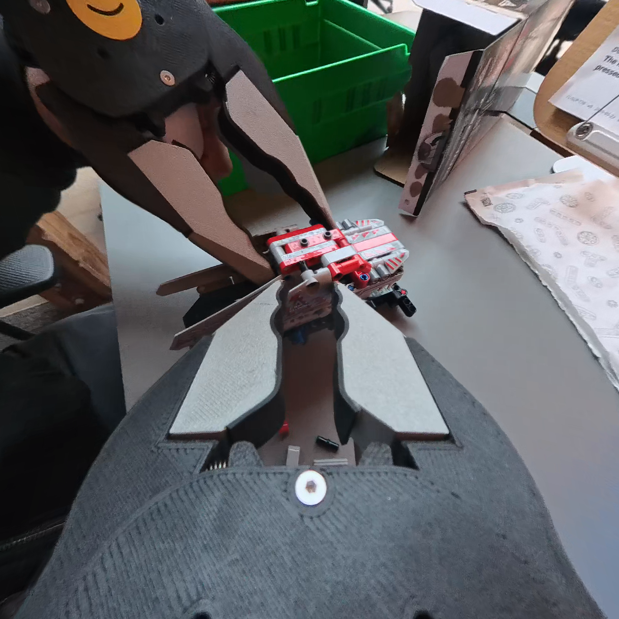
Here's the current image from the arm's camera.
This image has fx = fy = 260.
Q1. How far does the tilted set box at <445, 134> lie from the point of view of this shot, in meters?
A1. Looks like 0.226 meters.

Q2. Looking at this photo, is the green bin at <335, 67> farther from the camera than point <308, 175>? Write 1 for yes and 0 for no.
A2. 1

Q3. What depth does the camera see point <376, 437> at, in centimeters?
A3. About 6.6 centimeters.

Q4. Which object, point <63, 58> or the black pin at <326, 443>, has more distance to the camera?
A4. I'd go with the black pin at <326, 443>.

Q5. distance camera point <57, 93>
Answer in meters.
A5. Roughly 0.103 meters.

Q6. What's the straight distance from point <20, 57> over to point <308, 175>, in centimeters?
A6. They're about 12.8 centimeters apart.

